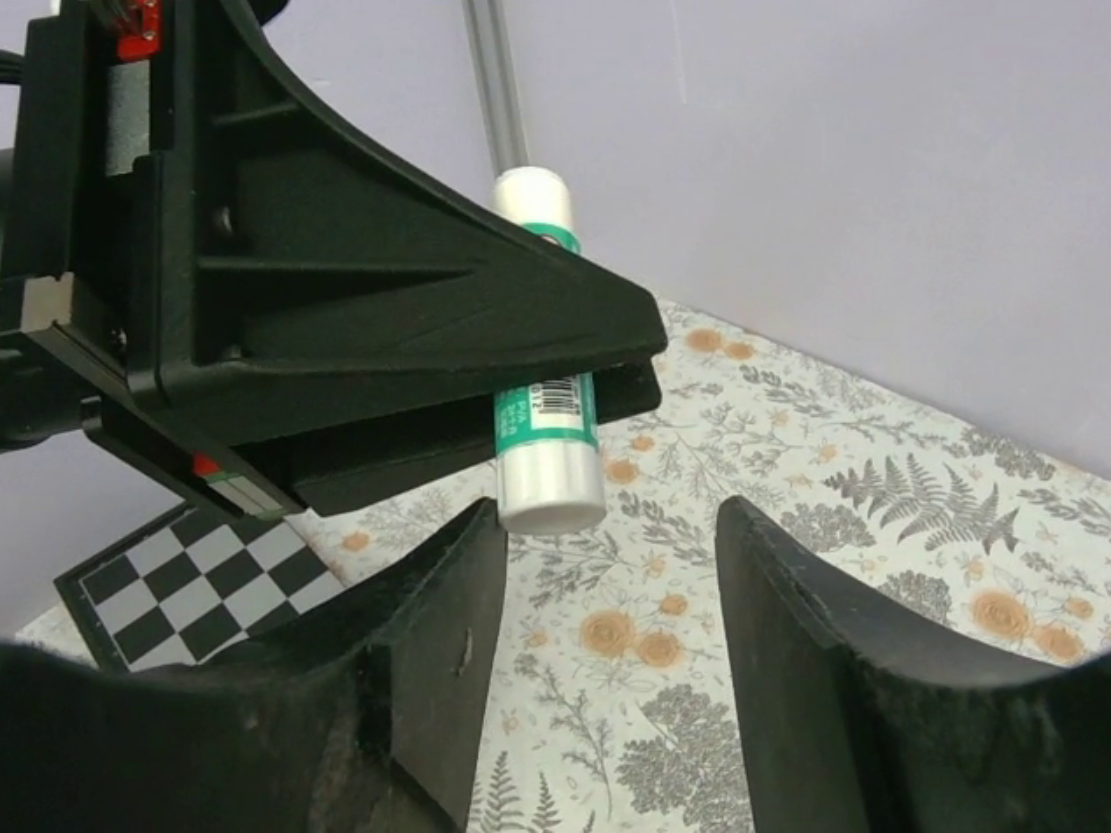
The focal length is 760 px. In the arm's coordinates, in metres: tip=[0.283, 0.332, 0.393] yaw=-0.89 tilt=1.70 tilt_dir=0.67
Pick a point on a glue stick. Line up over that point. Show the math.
Glue stick: at (552, 490)
Going straight down, the gripper lands at: (609, 513)
Gap right in the image ~ -0.008 m
Gap up in the image ~ -0.010 m (as if seen from straight overhead; perspective puts the point's pixel above the landing spot)
Image right, in the arm's axes = (cos(yaw), sin(yaw)) = (cos(-0.89), sin(-0.89)) = (0.629, -0.777)
Image up, in the arm's axes = (-sin(yaw), cos(yaw)) = (0.777, 0.629)
Move = gap right * image right + gap up * image up = -0.008 * (0.629, -0.777) + (-0.010) * (0.777, 0.629) = (-0.013, 0.000) m
Goal = tip + move = (0.283, 0.332) + (-0.013, 0.000) = (0.270, 0.332) m
Length of the move = sqrt((-0.013)**2 + 0.000**2) = 0.013 m
Lined up before the move (within 0.02 m)? 0.013 < 0.02, so yes
